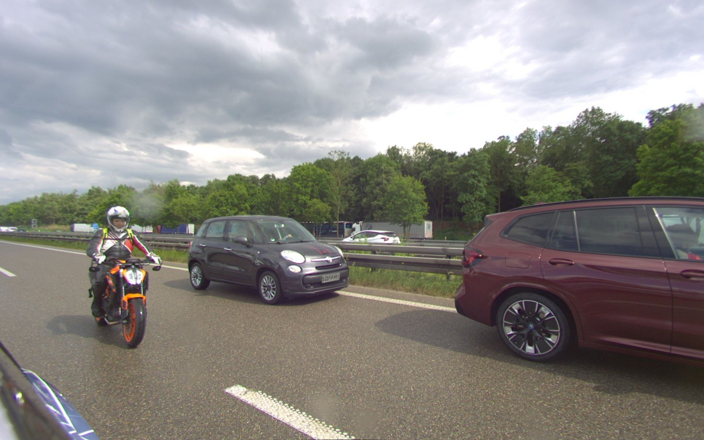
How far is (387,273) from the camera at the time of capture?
8.58 m

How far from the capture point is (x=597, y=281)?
3404 mm

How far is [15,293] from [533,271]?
10.4m

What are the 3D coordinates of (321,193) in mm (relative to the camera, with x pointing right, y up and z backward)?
(-3934, 3786, -57333)

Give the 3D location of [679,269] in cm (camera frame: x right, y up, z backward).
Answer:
(281, -41, -308)

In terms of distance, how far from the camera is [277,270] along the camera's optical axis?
258 inches

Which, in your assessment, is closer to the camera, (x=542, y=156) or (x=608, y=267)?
(x=608, y=267)

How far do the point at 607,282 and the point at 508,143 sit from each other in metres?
72.9

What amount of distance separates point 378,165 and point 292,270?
74253mm

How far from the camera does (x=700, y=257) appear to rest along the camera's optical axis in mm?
3011

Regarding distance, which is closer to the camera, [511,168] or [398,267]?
[398,267]

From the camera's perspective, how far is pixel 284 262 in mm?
6426

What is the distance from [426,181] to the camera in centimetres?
7534

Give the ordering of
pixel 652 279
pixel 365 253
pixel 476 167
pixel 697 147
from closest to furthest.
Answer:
1. pixel 652 279
2. pixel 365 253
3. pixel 697 147
4. pixel 476 167

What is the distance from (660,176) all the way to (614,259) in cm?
3148

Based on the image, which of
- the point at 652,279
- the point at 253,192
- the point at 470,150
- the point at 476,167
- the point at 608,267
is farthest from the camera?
the point at 470,150

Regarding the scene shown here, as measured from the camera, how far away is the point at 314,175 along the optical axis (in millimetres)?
56192

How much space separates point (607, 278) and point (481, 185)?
61865mm

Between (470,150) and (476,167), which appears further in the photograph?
(470,150)

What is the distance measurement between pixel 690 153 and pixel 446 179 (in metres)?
45.8

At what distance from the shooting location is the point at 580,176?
54.8 meters

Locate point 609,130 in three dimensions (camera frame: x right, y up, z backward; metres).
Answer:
(38.91, 12.63, -54.01)

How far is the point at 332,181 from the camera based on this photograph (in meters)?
55.9
